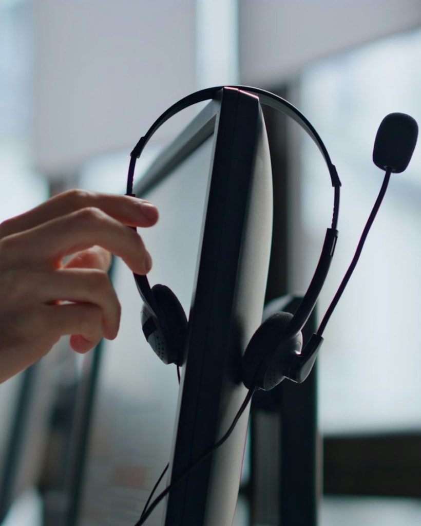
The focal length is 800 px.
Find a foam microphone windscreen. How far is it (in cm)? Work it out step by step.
Pixel: (395, 142)
Edge pixels: (386, 169), (403, 113)
Size in pixels = √((403 - 386)² + (169 - 113)²) = 59 px
True size ≈ 4.0 cm
Depth = focal length × true size / size in pixels = 800 × 4.0 / 59 = 54.2 cm
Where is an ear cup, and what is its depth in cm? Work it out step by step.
Pixel: (170, 325)
Edge pixels: (164, 285), (173, 362)
Size in pixels = √((173 - 164)² + (362 - 285)²) = 78 px
True size ≈ 4.8 cm
Depth = focal length × true size / size in pixels = 800 × 4.8 / 78 = 49.2 cm
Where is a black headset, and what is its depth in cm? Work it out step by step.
Pixel: (280, 327)
Edge pixels: (233, 86), (250, 389)
Size in pixels = √((250 - 233)² + (389 - 86)²) = 303 px
True size ≈ 18.7 cm
Depth = focal length × true size / size in pixels = 800 × 18.7 / 303 = 49.4 cm
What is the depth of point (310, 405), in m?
0.66
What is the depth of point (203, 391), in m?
0.45
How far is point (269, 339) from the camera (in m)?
0.47
